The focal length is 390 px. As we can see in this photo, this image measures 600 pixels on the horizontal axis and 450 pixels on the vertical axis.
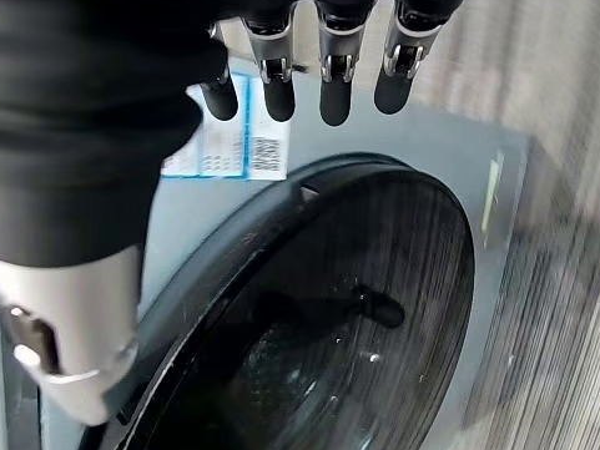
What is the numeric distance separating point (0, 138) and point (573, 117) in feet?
2.275

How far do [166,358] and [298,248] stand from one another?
10.8cm

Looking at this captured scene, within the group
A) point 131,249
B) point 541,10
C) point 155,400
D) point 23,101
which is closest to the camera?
point 23,101

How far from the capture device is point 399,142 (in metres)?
0.359

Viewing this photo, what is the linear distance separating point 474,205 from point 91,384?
0.476 metres

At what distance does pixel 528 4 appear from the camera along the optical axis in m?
0.593

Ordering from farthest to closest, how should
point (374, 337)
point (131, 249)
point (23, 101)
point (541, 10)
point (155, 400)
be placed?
1. point (541, 10)
2. point (374, 337)
3. point (155, 400)
4. point (131, 249)
5. point (23, 101)

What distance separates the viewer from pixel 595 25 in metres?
0.541

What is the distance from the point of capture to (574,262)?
593 mm

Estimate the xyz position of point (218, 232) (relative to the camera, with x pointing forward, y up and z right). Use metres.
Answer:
(0.252, -0.005, -0.052)

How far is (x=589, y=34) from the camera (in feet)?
1.792

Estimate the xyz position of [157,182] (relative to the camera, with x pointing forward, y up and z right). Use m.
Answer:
(0.074, 0.008, -0.027)

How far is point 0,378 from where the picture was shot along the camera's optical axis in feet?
0.623

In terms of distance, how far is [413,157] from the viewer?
0.376m

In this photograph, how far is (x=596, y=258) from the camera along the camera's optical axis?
572 mm

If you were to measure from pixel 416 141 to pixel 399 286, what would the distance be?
13.9 cm

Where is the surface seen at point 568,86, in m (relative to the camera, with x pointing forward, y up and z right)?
(0.571, 0.202, 0.390)

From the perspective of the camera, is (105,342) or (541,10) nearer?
(105,342)

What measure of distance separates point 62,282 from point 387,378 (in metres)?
0.395

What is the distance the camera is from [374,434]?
42.3 cm

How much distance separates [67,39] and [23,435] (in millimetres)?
232

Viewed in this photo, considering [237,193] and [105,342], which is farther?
[237,193]
